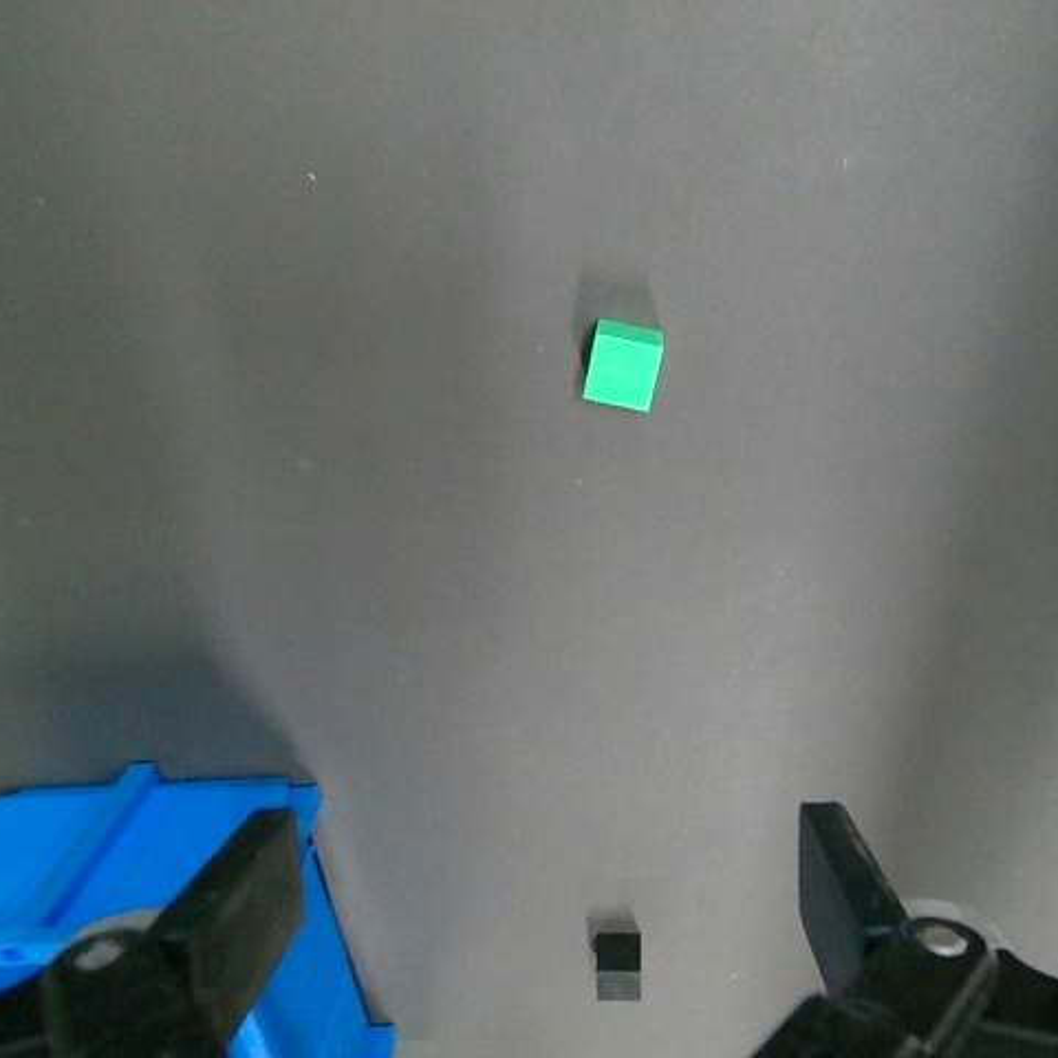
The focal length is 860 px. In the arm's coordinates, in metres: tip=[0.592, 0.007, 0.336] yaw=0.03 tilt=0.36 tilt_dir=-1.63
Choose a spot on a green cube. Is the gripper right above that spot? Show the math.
Green cube: at (622, 366)
Spot straight below the gripper: (602, 402)
Error right in the picture ≈ 0.011 m
Error up in the picture ≈ 0.019 m
Picture right, in the arm's axes = (cos(yaw), sin(yaw)) = (cos(0.03), sin(0.03)) = (1.000, 0.030)
Picture up, in the arm's axes = (-sin(yaw), cos(yaw)) = (-0.030, 1.000)
Move = error right * picture right + error up * picture up = 0.011 * (1.000, 0.030) + 0.019 * (-0.030, 1.000) = (0.010, 0.019) m
Target = tip + move = (0.592, 0.007) + (0.010, 0.019) = (0.602, 0.026) m
Length of the move = sqrt(0.010^2 + 0.019^2) = 0.021 m
Lined up (within 0.02 m)? 0.021 >= 0.02, so no
